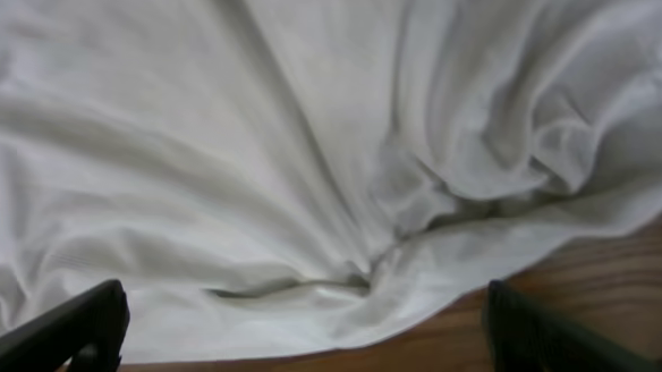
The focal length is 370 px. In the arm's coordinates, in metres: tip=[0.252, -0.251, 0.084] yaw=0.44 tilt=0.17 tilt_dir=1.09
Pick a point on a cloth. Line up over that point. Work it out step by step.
Cloth: pixel (300, 143)
Where the gripper would land: (281, 170)
Gap right in the image ≈ 0.010 m
Gap up in the image ≈ 0.014 m
Image right, in the arm's axes = (cos(yaw), sin(yaw)) = (cos(0.44), sin(0.44)) = (0.905, 0.426)
Image up, in the arm's axes = (-sin(yaw), cos(yaw)) = (-0.426, 0.905)
Move = gap right × image right + gap up × image up = 0.010 × (0.905, 0.426) + 0.014 × (-0.426, 0.905) = (0.003, 0.017) m
Goal = tip + move = (0.252, -0.251) + (0.003, 0.017) = (0.255, -0.234) m
Distance to move = √(0.003² + 0.017²) = 0.017 m
Lined up before moving (within 0.02 m)? 0.017 < 0.02, so yes
